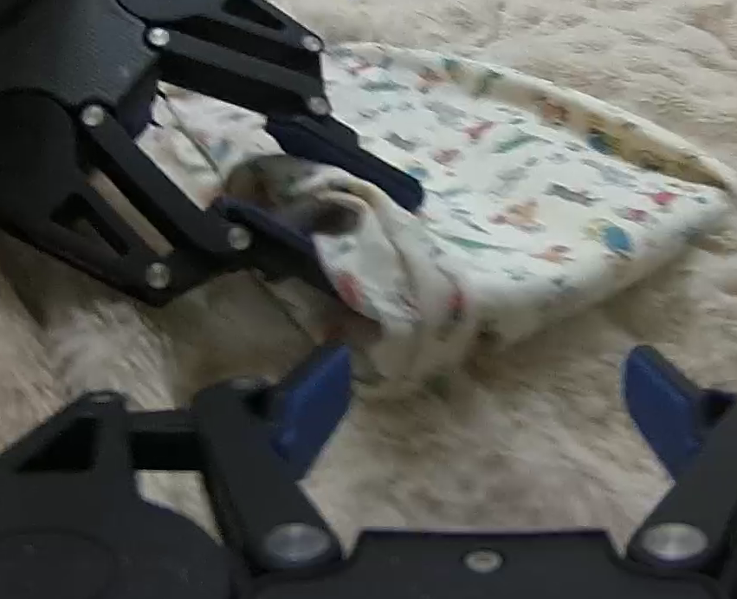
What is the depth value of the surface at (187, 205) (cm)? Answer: 20.4
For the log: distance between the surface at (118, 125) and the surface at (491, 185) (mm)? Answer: 166
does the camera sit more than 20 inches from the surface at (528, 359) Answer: nope
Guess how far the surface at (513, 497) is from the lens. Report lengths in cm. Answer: 19.5
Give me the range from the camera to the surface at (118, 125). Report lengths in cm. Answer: 20.2
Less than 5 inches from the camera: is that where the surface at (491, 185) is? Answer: nope
